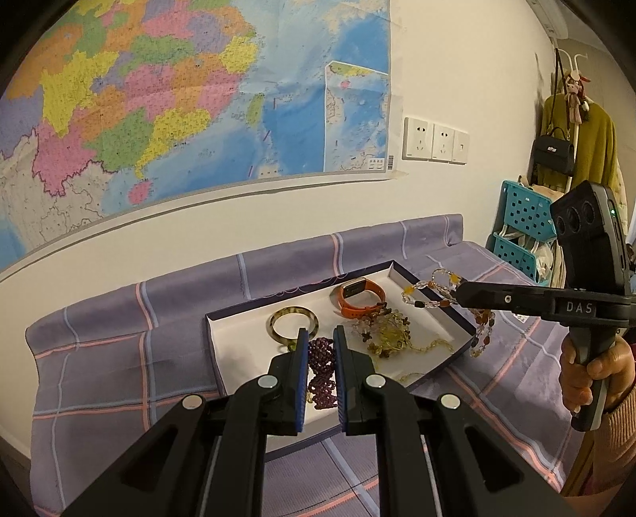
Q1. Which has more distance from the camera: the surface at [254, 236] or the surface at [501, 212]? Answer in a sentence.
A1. The surface at [501, 212] is deeper.

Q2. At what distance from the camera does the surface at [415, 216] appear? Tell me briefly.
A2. Roughly 0.523m from the viewpoint.

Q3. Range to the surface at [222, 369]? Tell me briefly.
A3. Somewhere near 0.248m.

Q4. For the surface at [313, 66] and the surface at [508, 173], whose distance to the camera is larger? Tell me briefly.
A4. Looks like the surface at [508, 173].

